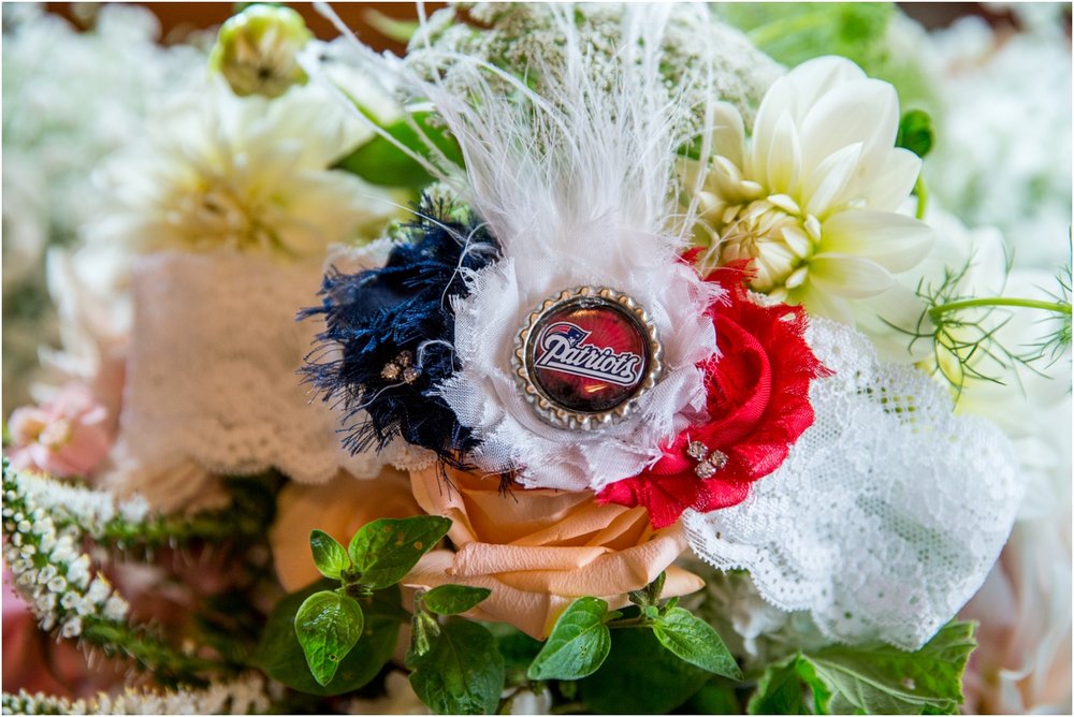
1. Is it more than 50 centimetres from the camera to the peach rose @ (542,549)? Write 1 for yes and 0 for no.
0
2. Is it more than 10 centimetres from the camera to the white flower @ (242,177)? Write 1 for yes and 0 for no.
1
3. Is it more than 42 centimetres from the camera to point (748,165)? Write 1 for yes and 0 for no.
0
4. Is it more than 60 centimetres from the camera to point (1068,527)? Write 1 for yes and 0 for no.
0
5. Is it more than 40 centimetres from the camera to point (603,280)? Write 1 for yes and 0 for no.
0
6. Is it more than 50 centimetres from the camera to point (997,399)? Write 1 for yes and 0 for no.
0
